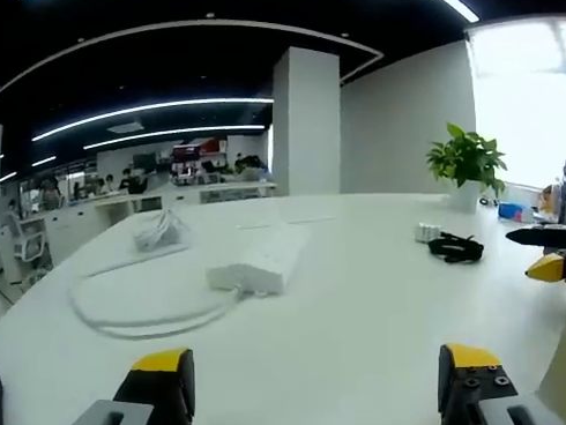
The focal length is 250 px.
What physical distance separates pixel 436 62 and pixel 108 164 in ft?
20.03

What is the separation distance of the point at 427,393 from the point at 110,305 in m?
0.31

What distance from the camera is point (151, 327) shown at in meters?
0.18

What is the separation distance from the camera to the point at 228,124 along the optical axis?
5.25 m

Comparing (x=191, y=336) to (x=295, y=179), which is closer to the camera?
(x=191, y=336)

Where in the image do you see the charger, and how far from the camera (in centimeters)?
(429,231), 39.8 centimeters

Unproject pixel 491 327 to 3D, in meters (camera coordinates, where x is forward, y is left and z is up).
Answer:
(0.144, -0.189, -0.102)

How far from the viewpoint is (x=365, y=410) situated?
3.94 inches

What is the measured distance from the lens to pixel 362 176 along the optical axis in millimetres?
3592

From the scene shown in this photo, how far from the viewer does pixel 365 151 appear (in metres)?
3.47

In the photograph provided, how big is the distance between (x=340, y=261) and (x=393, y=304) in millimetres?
124

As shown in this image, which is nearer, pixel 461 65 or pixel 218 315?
pixel 218 315

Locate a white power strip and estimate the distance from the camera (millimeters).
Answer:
(261, 261), 265 millimeters

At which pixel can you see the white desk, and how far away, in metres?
(334,340), 0.170 metres

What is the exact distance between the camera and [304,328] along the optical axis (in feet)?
0.62

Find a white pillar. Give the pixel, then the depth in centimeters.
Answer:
(305,120), 291.5 centimeters

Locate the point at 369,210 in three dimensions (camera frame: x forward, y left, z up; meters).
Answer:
(0.757, -0.277, 0.008)

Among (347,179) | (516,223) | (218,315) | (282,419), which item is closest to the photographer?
(282,419)

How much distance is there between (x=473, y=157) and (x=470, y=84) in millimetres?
1878

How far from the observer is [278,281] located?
24.9cm

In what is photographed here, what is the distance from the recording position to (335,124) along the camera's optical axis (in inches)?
119.32

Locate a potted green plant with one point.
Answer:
[467,161]
